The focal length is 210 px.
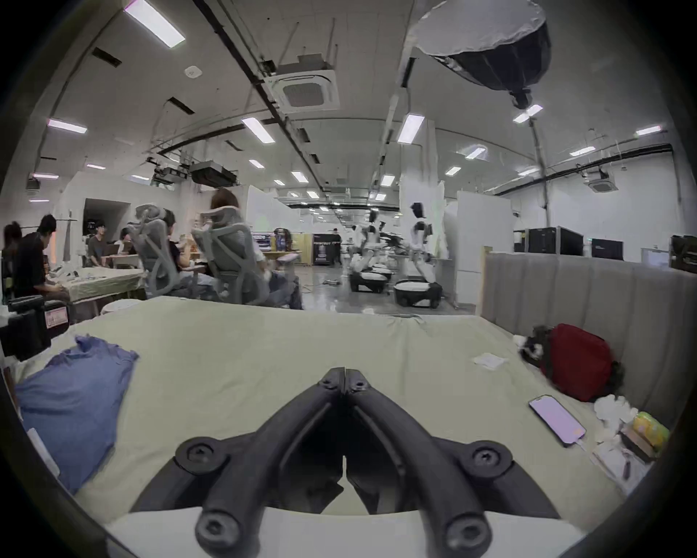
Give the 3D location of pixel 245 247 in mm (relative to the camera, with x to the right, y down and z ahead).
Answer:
(-581, -178, 1071)

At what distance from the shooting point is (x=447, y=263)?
3.194 m

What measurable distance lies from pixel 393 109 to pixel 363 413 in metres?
5.377

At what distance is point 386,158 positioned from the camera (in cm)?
602.8

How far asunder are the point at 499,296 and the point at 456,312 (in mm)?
2011

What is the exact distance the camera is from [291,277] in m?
1.611

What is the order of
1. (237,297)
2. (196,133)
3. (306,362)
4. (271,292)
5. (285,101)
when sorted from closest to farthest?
(306,362), (237,297), (271,292), (285,101), (196,133)

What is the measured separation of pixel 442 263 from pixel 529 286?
292.6 cm

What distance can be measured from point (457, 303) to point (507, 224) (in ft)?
4.817

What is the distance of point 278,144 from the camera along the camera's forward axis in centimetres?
537.6

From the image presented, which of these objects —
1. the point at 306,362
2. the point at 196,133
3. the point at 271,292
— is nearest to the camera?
the point at 306,362

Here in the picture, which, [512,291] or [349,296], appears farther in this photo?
[349,296]

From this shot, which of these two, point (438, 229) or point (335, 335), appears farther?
point (438, 229)

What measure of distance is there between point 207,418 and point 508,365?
2.534ft

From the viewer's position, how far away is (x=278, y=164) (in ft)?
21.235

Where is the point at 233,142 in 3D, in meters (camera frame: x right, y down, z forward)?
(-3.857, -4.570, 5.247)

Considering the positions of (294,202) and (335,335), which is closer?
(335,335)

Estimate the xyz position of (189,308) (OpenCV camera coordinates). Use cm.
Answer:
(-82.7, 14.9, 86.1)

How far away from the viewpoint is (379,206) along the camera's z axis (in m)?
6.905

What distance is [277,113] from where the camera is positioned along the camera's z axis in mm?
3200

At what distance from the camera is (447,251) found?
3.232m

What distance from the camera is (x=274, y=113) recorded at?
3146 mm

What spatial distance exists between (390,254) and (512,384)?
387.0cm
